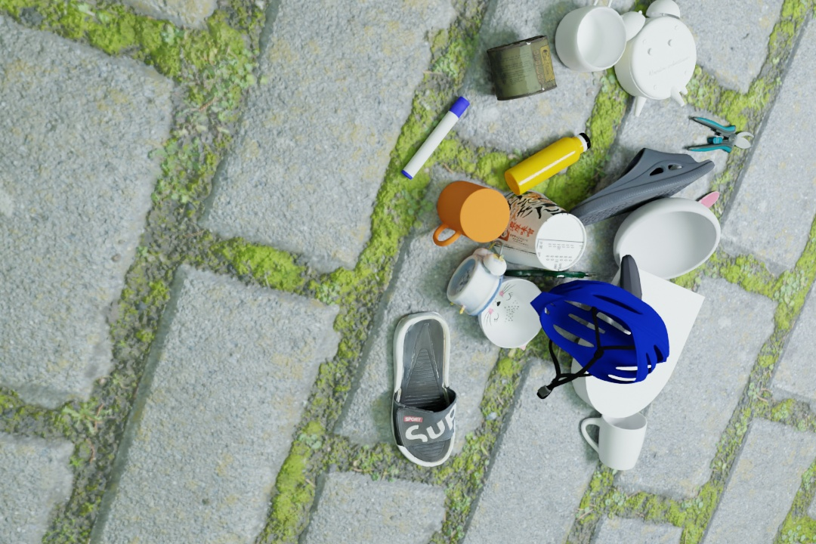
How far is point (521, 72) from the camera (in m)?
0.96
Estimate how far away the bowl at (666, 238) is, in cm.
116.9
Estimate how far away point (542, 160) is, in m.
1.06
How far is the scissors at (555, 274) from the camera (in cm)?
113.7
